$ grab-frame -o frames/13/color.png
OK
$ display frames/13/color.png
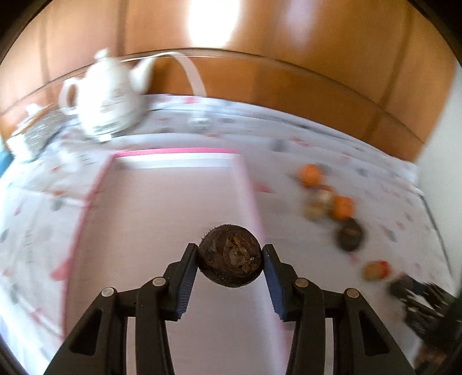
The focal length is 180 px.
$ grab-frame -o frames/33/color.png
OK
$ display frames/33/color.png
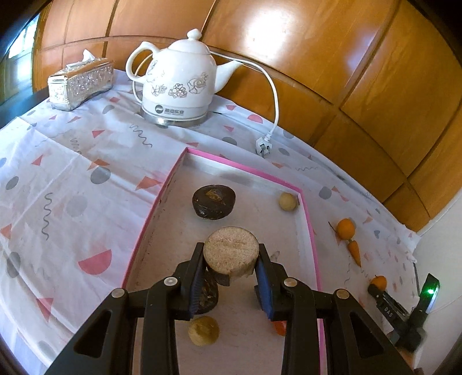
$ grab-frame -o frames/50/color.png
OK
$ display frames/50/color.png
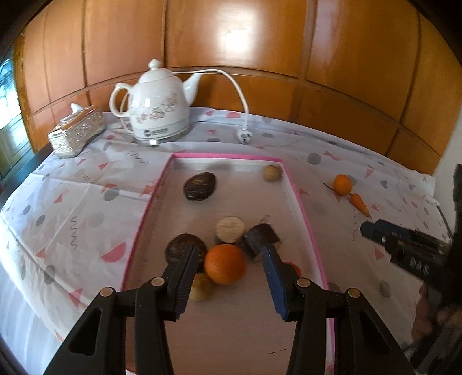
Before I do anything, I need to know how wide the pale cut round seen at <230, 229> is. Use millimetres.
32 millimetres

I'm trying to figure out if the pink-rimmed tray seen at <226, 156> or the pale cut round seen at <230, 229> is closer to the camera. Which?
the pale cut round

